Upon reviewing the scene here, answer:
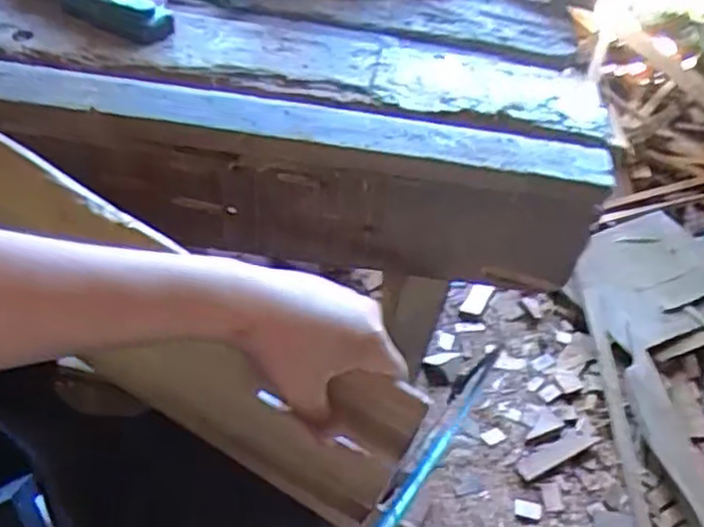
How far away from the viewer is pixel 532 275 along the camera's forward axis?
0.694 metres

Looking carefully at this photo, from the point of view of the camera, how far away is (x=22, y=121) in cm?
59.7

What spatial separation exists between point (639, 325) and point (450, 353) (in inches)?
15.64

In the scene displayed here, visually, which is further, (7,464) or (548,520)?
(548,520)

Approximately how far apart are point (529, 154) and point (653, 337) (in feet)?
3.168

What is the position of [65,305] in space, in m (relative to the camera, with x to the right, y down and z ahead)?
(-0.162, 0.024, 0.395)

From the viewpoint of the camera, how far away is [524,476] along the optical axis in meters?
1.218

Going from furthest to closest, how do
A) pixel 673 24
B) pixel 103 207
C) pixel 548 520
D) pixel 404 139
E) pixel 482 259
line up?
pixel 673 24 > pixel 548 520 > pixel 482 259 > pixel 404 139 > pixel 103 207

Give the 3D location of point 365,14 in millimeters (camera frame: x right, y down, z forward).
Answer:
(15, -272, 770)

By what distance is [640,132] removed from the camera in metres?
1.854

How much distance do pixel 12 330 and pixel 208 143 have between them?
26.6cm

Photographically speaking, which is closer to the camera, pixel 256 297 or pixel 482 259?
pixel 256 297

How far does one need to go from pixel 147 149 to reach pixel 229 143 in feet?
0.239

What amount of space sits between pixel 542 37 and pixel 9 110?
1.831 feet

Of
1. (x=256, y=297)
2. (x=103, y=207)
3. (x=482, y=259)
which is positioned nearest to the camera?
(x=256, y=297)

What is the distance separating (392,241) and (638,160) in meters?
1.348

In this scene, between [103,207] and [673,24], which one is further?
[673,24]

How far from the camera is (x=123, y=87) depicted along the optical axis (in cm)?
58.8

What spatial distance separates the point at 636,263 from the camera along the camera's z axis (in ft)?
5.114

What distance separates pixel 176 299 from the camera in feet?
1.324

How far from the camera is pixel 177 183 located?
628 millimetres

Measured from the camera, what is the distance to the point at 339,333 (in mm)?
443

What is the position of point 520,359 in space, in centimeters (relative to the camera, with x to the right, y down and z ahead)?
(33.4, 19.0, 141.2)
